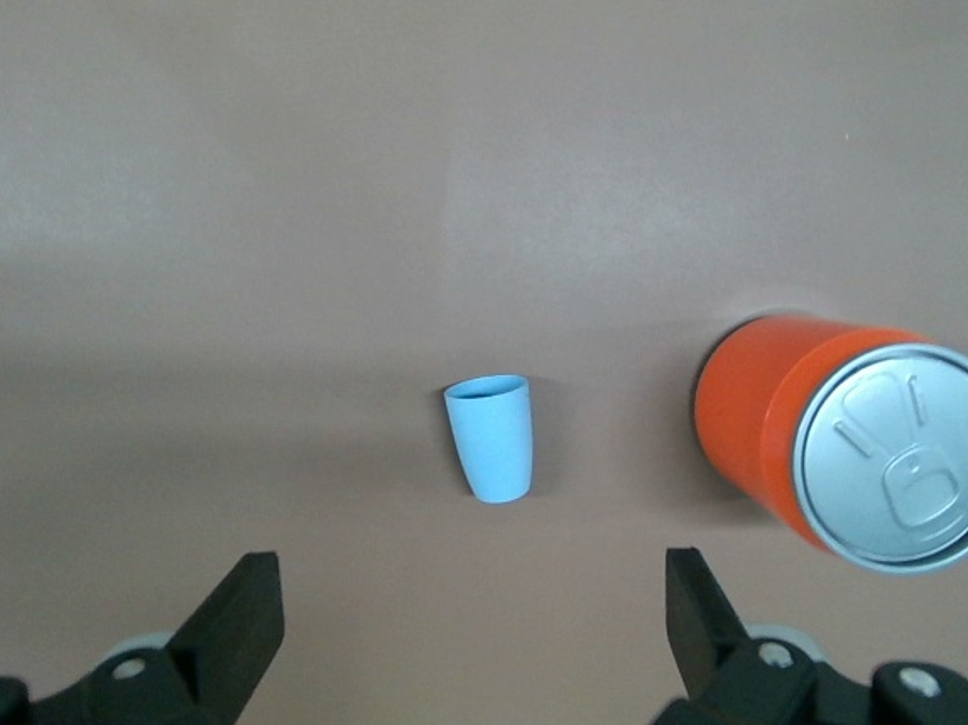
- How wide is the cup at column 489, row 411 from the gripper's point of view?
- 0.070 meters.
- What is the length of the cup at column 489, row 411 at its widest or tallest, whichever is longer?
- 0.118 meters.
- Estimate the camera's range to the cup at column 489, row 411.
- 0.579 meters.
